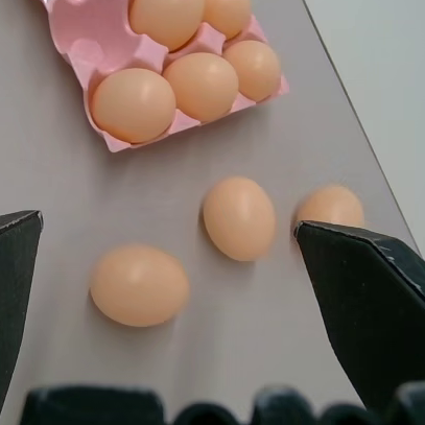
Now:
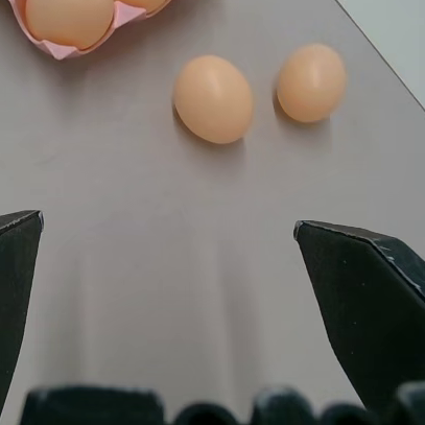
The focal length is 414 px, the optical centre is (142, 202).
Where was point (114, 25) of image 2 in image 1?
[169, 131]
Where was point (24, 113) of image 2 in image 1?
[66, 185]
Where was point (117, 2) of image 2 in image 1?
[177, 110]
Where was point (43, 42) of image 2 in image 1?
[102, 132]
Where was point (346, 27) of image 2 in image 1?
[371, 170]
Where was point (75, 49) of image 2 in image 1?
[129, 145]
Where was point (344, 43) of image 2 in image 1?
[367, 185]
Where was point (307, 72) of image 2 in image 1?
[329, 213]
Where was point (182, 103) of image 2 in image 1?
[209, 214]
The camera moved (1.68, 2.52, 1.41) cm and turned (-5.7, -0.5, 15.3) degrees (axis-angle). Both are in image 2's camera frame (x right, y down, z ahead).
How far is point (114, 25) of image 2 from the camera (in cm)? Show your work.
Match in image 1: (169, 131)
Lens distortion: small
With the camera's turn undone = (169, 131) rotated by (5.7, 0.5, -15.3) degrees = (148, 83)
Parallax in y = 83 - 25 = 58 px
Pixels from centre = 83 - 202 = -119 px
Depth = (focal length * move down - pixels from centre * move ahead) / parallax = (414 * 2.52 - (-119) * 1.41) / 58 = (1043.28 - (-167.79)) / 58 = 1211.07 / 58 = 20.9 cm
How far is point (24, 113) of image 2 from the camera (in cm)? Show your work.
Match in image 1: (66, 185)
Lens distortion: small
With the camera's turn undone = (66, 185) rotated by (5.7, 0.5, -15.3) degrees = (62, 164)
Parallax in y = 164 - 113 = 51 px
Pixels from centre = 164 - 202 = -38 px
Depth = (focal length * move down - pixels from centre * move ahead) / parallax = (414 * 2.52 - (-38) * 1.41) / 51 = (1043.28 - (-53.58)) / 51 = 1096.86 / 51 = 21.5 cm
